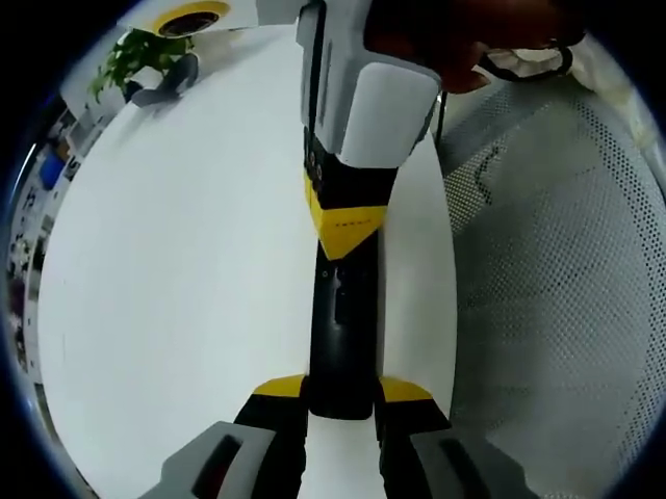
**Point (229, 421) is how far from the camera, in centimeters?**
11.5

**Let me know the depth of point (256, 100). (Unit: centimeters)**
21.3

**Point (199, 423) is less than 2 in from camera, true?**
nope

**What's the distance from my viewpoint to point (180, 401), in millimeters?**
116

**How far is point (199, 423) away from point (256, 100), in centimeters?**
36.0

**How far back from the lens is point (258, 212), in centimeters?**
16.1

